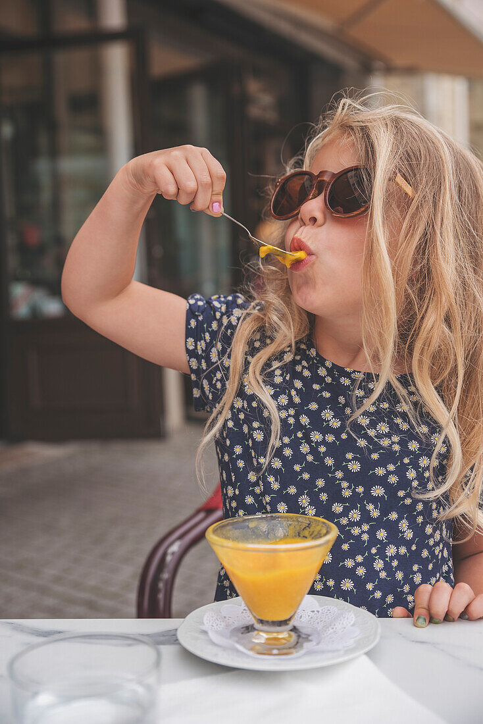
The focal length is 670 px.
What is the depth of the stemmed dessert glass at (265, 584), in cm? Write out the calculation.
Edges: (271, 514), (271, 655)
Actual size ≈ 14.1 cm
Size in pixels = 655 - 514 = 141 px
Distance = focal length · actual size / size in pixels = 670 · 14.1 / 141 = 67.0 cm
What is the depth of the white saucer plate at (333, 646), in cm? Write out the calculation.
Edges: (177, 637), (380, 630)
Actual size ≈ 19.8 cm
Size in pixels = √((380 - 177)² + (637 - 630)²) = 203 px
Distance = focal length · actual size / size in pixels = 670 · 19.8 / 203 = 65.3 cm
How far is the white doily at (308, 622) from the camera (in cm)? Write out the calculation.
Edges: (203, 629), (354, 619)
Actual size ≈ 16.3 cm
Size in pixels = √((354 - 203)² + (629 - 619)²) = 151 px
Distance = focal length · actual size / size in pixels = 670 · 16.3 / 151 = 72.3 cm
